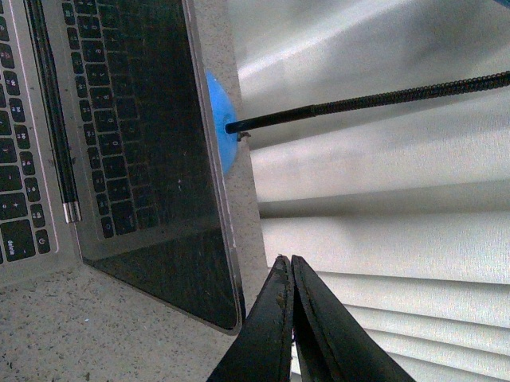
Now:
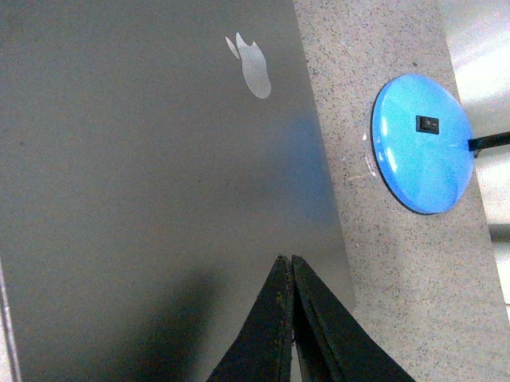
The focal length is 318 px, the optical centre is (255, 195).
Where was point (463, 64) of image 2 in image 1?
[244, 61]
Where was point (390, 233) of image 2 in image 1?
hidden
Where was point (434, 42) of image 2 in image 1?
[217, 36]
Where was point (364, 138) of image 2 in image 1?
hidden
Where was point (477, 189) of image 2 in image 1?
[249, 172]
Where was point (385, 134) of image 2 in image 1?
hidden
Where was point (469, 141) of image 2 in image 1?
[229, 124]
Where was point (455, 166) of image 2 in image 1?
hidden
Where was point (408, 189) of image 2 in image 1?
hidden
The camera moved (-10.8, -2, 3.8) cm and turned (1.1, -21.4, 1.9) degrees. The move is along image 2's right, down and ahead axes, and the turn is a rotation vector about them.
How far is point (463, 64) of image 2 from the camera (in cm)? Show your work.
Match in image 1: (244, 61)
Lens distortion: small
Corrected for the turn = (244, 61) rotated by (-1.1, 21.4, -1.9) degrees = (362, 59)
Disparity in x = 362 - 463 = -101 px
Pixels from centre = 362 - 255 = 107 px
Depth = (focal length * move right - pixels from centre * move ahead) / disparity = (318 * (-10.8) - 107 * 3.8) / (-101) = (-3434.4 - 406.6) / (-101) = -3841 / (-101) = 38.0 cm
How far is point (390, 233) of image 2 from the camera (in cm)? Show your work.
Match in image 1: hidden, so can't triangulate
Estimated depth: about 28.0 cm
